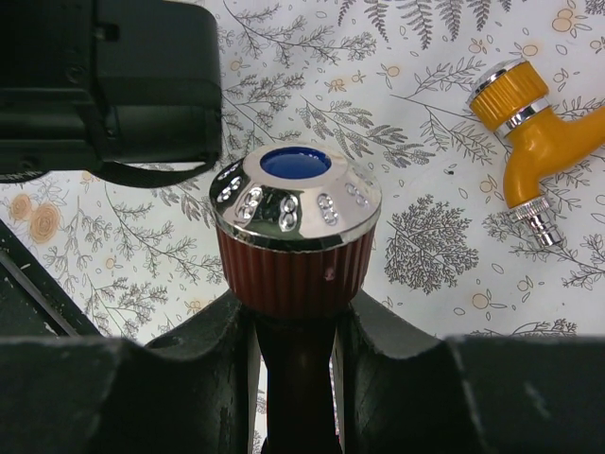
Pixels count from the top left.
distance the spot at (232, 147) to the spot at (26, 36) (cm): 18.1
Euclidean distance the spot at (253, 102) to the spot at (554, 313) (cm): 25.6
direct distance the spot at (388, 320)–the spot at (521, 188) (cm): 16.4
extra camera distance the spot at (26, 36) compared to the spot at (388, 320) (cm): 3.4
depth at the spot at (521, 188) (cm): 20.9
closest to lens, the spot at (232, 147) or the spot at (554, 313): spot at (554, 313)
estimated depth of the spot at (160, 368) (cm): 4.2
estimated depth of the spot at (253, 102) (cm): 30.3
